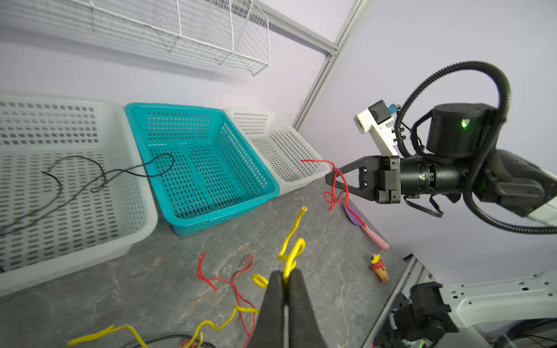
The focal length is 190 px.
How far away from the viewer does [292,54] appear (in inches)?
28.95

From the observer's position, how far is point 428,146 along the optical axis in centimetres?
29.5

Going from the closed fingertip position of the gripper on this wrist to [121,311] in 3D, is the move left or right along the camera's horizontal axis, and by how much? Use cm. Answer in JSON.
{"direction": "left", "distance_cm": 24.7}

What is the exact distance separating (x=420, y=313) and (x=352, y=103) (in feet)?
2.251

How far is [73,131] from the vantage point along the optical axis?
1.396 feet

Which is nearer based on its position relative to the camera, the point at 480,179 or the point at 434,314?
the point at 480,179

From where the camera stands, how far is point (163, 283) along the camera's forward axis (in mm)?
349

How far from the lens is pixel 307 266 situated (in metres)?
0.503

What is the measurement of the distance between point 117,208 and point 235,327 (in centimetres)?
31.5

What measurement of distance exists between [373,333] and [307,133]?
77.3cm

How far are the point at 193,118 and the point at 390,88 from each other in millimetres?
693

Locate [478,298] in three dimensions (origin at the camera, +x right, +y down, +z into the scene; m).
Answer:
(0.374, 0.226, 0.371)

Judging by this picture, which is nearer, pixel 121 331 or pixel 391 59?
pixel 121 331

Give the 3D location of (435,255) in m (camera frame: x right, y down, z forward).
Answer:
(0.543, 0.280, 0.692)

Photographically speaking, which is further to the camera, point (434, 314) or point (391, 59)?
point (391, 59)

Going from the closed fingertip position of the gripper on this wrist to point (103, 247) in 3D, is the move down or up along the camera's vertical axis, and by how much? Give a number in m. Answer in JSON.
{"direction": "down", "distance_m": 0.043}

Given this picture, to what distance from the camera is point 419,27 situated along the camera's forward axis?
2.114 ft

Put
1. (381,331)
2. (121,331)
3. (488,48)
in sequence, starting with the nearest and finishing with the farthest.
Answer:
(121,331), (381,331), (488,48)

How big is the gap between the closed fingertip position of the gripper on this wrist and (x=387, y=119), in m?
0.300

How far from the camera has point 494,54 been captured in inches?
21.27

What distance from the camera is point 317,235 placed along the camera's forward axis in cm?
59.1

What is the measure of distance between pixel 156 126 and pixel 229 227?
32.3cm

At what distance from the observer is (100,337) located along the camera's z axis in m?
0.277

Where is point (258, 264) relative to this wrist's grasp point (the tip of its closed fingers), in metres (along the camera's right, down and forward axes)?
(-0.053, 0.148, 0.354)

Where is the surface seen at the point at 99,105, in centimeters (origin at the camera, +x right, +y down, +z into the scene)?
(-40.2, -13.6, 43.1)

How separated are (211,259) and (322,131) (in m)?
0.725

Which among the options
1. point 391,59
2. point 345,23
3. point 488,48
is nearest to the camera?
point 488,48
